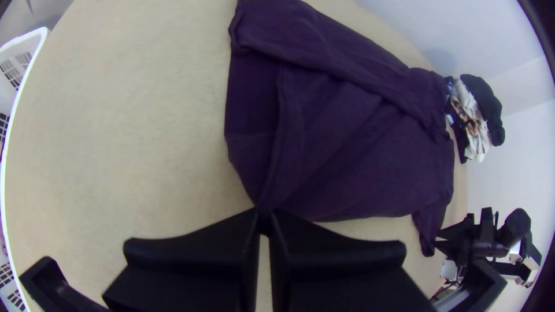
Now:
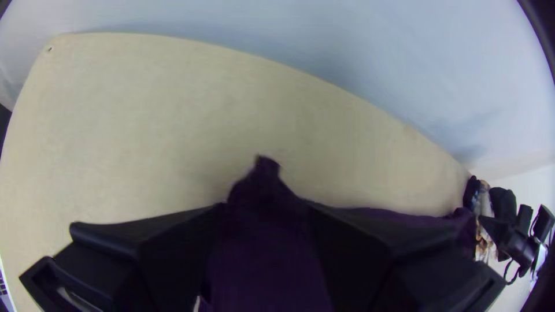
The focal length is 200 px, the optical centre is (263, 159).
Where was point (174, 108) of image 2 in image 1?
out of view
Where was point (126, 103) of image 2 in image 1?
out of view
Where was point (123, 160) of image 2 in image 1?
out of view
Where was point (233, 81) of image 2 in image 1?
out of view
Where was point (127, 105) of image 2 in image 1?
out of view
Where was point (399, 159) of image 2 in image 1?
[356, 14]
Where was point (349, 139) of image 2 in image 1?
out of view
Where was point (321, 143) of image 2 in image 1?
out of view
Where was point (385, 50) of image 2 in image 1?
out of view
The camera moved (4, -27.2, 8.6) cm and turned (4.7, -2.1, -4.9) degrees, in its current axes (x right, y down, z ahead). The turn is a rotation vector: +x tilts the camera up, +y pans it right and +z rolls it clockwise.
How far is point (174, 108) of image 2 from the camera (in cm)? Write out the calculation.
Same point in image 1: out of view, so can't triangulate
Depth ≈ 16.3 cm
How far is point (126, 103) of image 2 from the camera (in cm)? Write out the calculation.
Same point in image 1: out of view, so can't triangulate
Depth ≈ 14.9 cm
